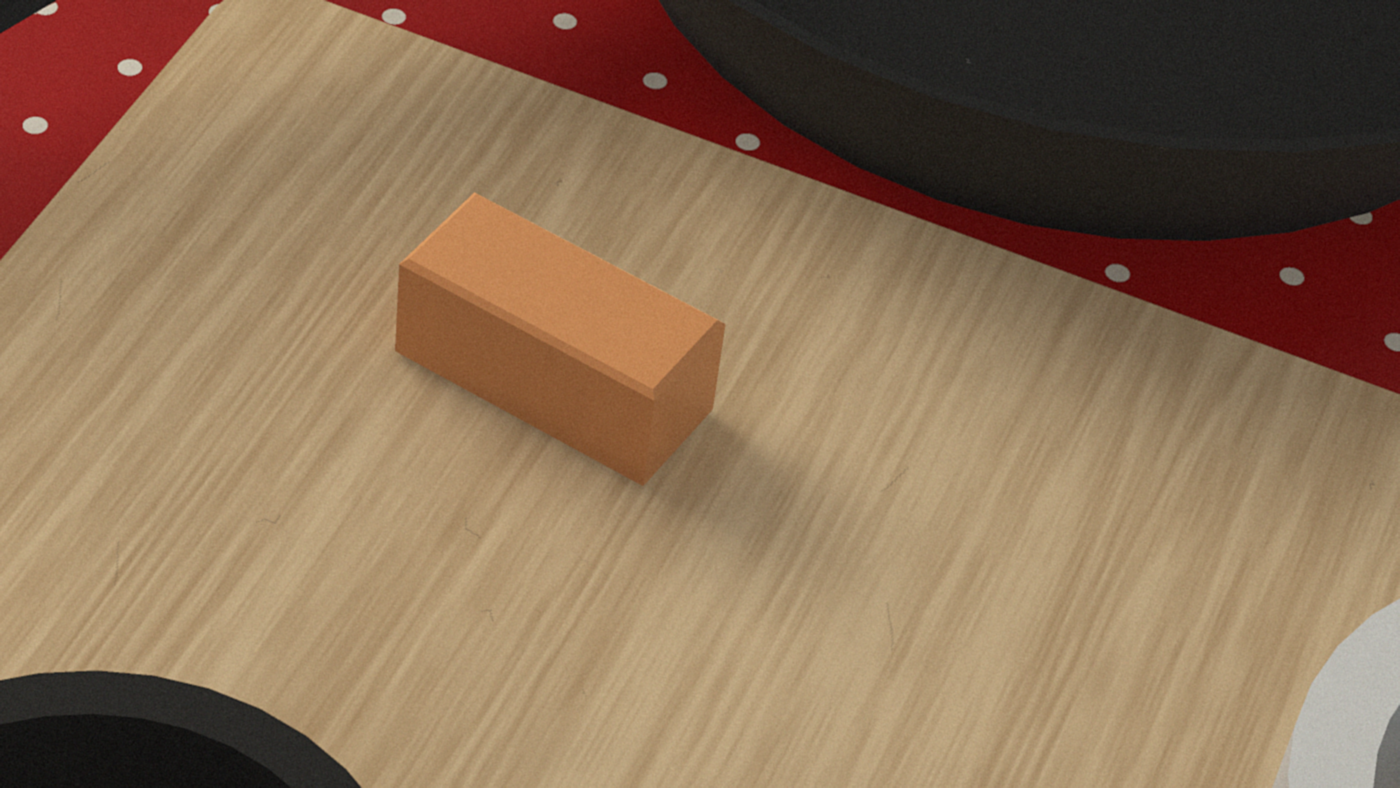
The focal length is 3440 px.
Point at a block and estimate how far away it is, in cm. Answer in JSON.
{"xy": [558, 337], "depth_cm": 56.7}
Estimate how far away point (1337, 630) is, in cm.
57.1
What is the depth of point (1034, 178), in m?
0.607
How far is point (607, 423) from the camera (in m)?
0.571
